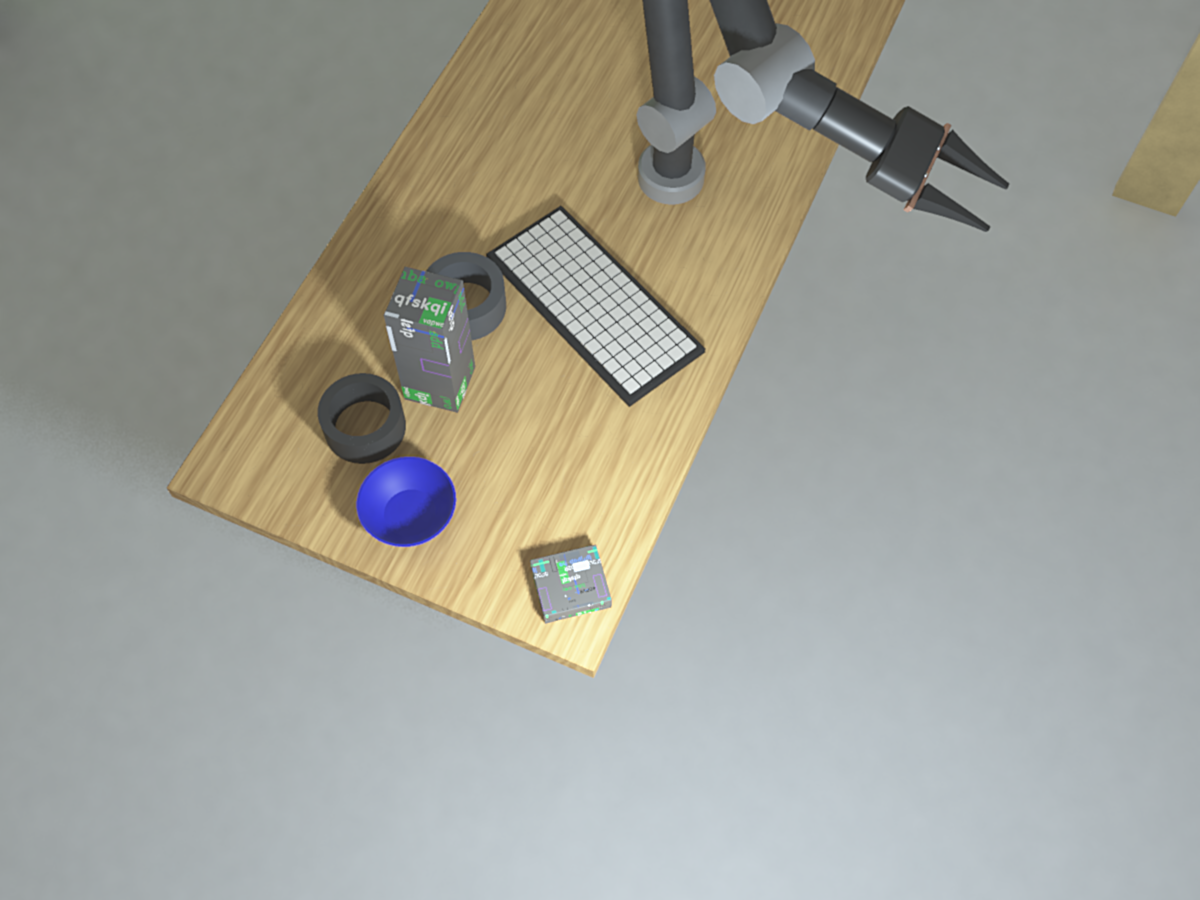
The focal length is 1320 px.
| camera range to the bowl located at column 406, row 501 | 162 centimeters |
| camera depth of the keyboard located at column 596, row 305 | 173 centimeters |
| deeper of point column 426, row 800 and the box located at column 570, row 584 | Point column 426, row 800 |
